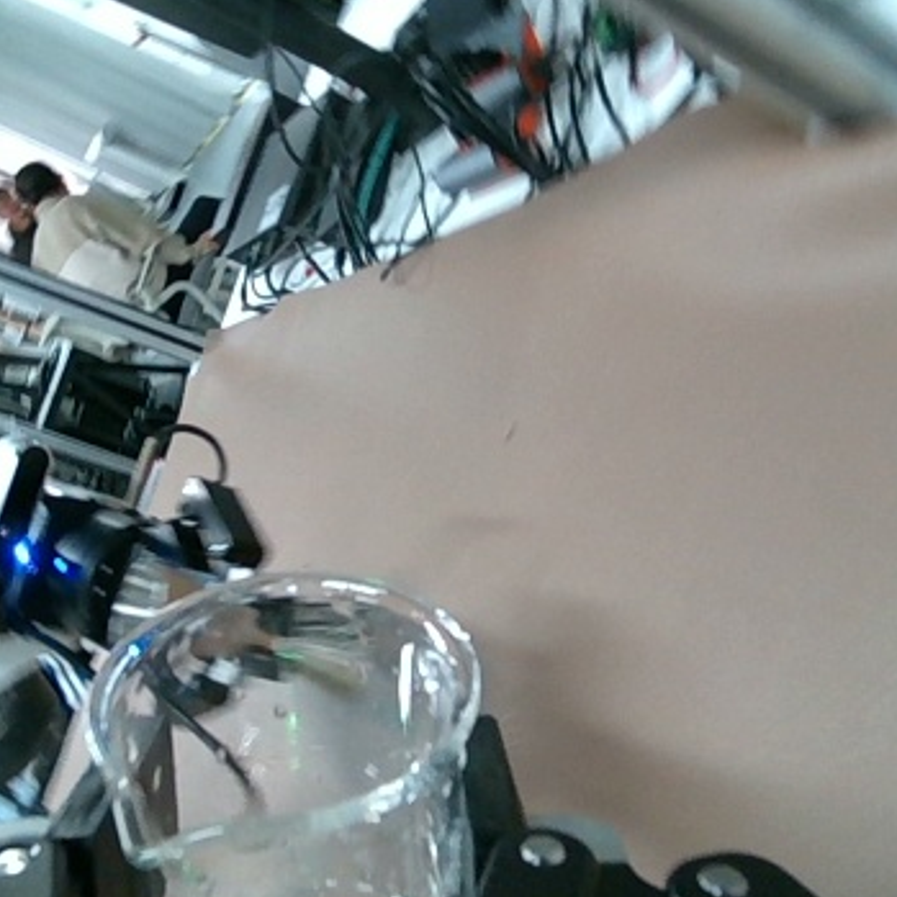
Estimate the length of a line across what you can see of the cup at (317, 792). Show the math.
Real size ~ 4.7 cm
Opposite edges: (114, 792), (461, 792)
Apparent size = 461 - 114 = 347 px
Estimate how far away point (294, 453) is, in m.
0.950
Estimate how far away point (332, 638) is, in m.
0.157
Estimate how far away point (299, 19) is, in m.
0.881
